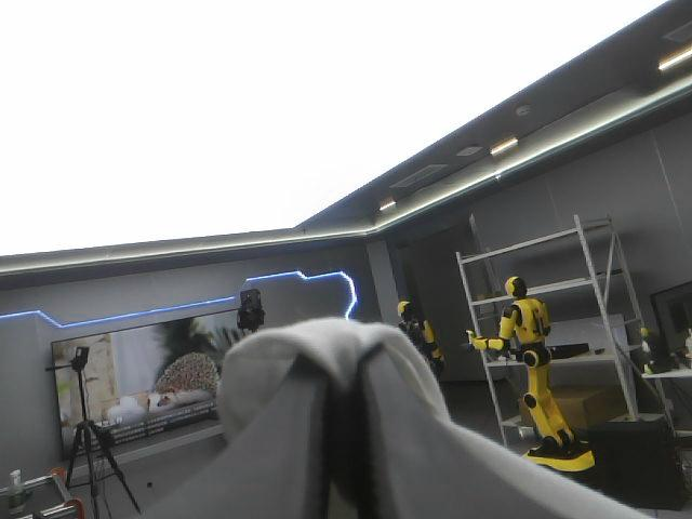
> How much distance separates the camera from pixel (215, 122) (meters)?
3.17
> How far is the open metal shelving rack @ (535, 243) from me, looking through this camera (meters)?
5.08
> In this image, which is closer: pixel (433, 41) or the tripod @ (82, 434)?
pixel (433, 41)
